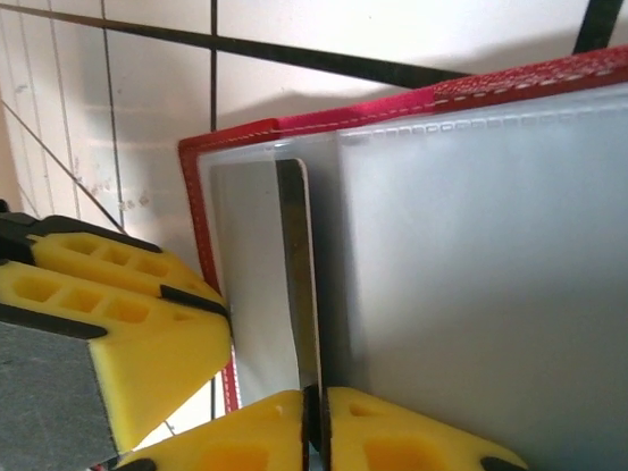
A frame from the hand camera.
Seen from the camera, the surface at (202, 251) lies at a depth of 15.0 centimeters.
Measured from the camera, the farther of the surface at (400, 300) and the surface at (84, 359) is the surface at (84, 359).
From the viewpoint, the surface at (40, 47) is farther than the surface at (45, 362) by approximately 19.9 centimeters.
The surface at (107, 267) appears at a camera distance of 13.4 centimeters.
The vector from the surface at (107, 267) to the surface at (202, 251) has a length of 3.0 centimeters.
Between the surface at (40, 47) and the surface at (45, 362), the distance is 28.2 centimeters.
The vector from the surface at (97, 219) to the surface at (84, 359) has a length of 19.6 centimeters.
